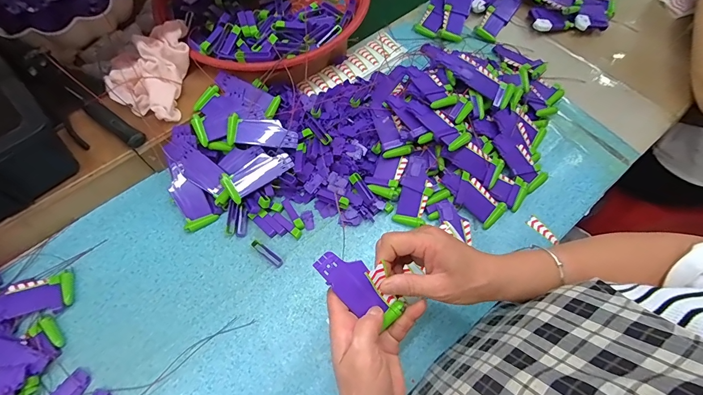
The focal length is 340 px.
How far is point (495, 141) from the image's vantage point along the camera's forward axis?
48.5 centimetres

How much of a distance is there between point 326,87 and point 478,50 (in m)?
0.278

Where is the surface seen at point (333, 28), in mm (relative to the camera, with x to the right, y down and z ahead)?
(-26, -239, 482)

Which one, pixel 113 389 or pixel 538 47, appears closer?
pixel 113 389

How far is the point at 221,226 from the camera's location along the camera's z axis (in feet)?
1.460

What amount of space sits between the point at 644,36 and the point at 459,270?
0.642m

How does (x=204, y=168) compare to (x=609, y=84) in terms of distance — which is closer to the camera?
(x=204, y=168)

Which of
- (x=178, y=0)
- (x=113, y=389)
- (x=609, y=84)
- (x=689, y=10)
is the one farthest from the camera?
(x=689, y=10)

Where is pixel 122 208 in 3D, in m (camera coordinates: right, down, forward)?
(-0.306, 0.015, 0.453)

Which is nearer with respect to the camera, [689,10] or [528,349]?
[528,349]

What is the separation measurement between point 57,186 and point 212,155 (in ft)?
0.568

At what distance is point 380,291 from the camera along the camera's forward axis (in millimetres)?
316

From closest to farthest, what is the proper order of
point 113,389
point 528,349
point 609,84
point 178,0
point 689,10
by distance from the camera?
point 528,349 → point 113,389 → point 178,0 → point 609,84 → point 689,10

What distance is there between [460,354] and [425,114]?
291 millimetres

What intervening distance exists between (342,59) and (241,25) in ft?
0.525

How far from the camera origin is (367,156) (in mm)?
479

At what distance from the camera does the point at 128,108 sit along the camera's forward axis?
433 mm

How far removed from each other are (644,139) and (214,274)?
65.1 centimetres

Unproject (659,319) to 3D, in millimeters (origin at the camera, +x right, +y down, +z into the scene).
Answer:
(203, 80, 229)

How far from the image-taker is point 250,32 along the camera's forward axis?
1.545 feet

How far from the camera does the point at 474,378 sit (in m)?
0.265

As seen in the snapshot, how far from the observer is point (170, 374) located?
376 millimetres

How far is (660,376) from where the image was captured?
198 mm
